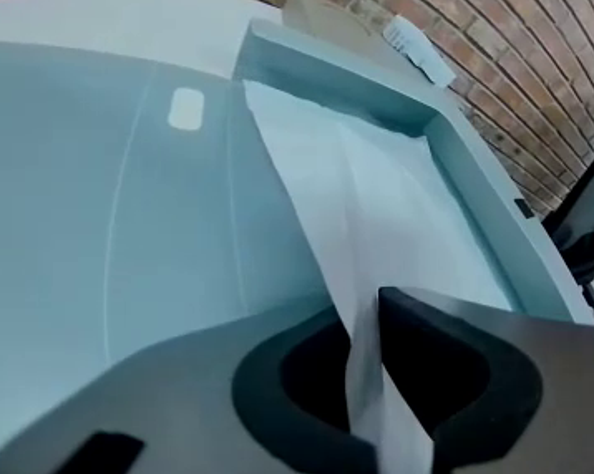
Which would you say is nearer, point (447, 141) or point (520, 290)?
point (520, 290)

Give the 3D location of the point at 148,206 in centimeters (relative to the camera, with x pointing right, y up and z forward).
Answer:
(-7.0, 1.1, 11.7)

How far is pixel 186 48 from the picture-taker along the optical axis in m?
0.168

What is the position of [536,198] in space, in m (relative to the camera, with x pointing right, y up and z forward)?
(0.964, 0.102, 0.721)

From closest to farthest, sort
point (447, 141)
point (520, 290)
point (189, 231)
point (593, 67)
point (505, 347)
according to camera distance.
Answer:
point (505, 347) → point (189, 231) → point (520, 290) → point (447, 141) → point (593, 67)

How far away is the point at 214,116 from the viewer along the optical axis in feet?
0.499

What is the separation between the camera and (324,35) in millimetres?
180

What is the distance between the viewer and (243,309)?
0.378ft

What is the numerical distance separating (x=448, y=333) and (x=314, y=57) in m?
0.171

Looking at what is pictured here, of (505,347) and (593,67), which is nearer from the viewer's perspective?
(505,347)

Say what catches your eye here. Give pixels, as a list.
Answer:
- folder [38, 226]
- sheet [339, 226]

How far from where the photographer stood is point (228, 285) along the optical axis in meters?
0.118

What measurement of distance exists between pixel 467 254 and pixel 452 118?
0.127 metres

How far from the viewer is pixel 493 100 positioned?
0.435 m

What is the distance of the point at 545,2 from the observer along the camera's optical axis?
19.4 cm

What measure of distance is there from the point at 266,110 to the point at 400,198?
0.112 metres

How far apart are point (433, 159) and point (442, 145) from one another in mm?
16

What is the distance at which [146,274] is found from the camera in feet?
0.349
